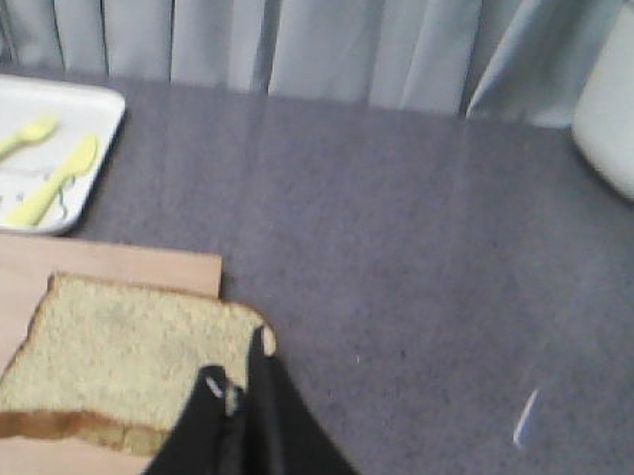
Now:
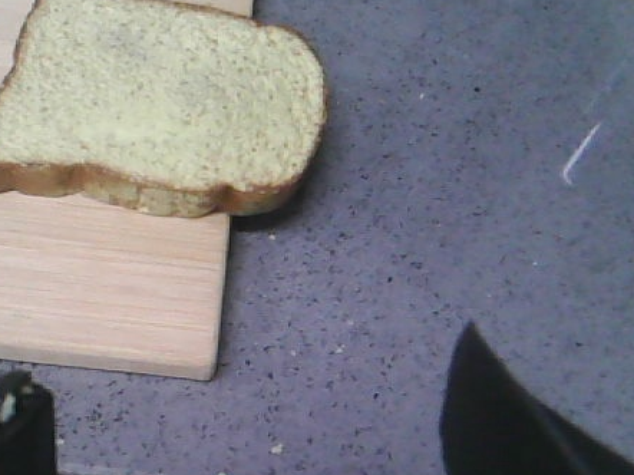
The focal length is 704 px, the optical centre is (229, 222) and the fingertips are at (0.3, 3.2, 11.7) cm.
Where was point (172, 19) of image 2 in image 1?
[156, 299]
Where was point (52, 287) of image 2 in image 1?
out of view
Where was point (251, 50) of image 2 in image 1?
[218, 322]
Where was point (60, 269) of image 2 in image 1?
out of view
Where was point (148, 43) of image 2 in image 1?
[136, 317]
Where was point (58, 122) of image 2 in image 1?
[60, 378]
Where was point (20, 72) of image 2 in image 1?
[33, 340]
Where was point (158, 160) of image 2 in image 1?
[141, 407]
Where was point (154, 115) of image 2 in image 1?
[139, 371]
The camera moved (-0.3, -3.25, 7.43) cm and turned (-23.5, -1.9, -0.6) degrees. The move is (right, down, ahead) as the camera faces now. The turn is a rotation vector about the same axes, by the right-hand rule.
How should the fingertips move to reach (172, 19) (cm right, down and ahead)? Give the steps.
In image 1: (156, 299)
Lens distortion: small, but the point shifts too little to triangulate reliably
Depth ≈ 33.3 cm
Right of the camera = (x − centre x) × depth ÷ focal length = (172 − 229) × 33.3 ÷ 704 = -2.7 cm
Down from the camera = (y − centre y) × depth ÷ focal length = (19 − 222) × 33.3 ÷ 704 = -9.6 cm
From the fingertips = (right, down, depth) − fingertips = (-2.7, -9.6, 33.3) − (0.3, 3.2, 11.7) = (-3.0, -12.8, 21.6) cm
Between the fingers? no
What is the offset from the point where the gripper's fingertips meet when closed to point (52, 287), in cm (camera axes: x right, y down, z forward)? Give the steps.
In image 1: out of view, so can't triangulate
Depth ≈ 27.3 cm
Right of the camera = (x − centre x) × depth ÷ focal length = (52 − 229) × 27.3 ÷ 704 = -6.9 cm
Down from the camera = (y − centre y) × depth ÷ focal length = (287 − 222) × 27.3 ÷ 704 = 2.5 cm
From the fingertips = (right, down, depth) − fingertips = (-6.9, 2.5, 27.3) − (0.3, 3.2, 11.7) = (-7.2, -0.7, 15.6) cm
Between the fingers? no
